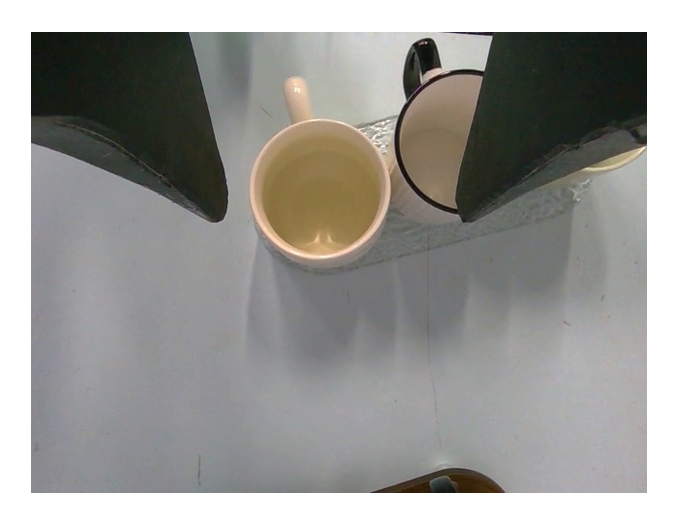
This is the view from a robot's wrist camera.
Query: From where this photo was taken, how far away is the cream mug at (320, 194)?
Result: 13.3 inches or so.
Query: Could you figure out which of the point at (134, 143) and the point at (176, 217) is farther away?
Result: The point at (176, 217), I'd say.
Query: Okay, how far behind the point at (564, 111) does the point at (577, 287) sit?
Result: I'd say 10.6 inches.
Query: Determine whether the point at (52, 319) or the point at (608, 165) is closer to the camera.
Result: The point at (608, 165), it seems.
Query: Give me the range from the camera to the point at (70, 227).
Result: The camera is 13.6 inches from the point at (70, 227).
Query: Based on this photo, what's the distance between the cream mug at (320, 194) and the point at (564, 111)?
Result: Somewhere around 10.5 inches.
